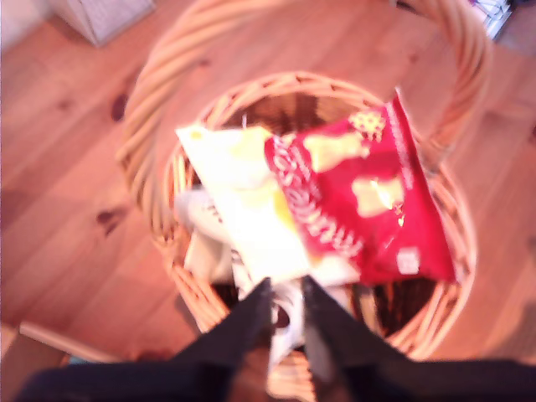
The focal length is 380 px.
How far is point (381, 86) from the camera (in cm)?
42.1
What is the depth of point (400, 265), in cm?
20.8
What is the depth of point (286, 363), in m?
0.198
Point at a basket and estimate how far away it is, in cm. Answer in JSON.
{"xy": [289, 100], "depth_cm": 29.8}
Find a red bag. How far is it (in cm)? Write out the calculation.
Position in the image: (350, 176)
Endpoints: (331, 124), (384, 281)
Apparent size = √((384 − 331)² + (281 − 124)²) = 166 px
Physical size ≈ 10.1 cm
Depth = focal length × physical size ÷ apparent size = 380 × 10.1 ÷ 166 = 23.1 cm
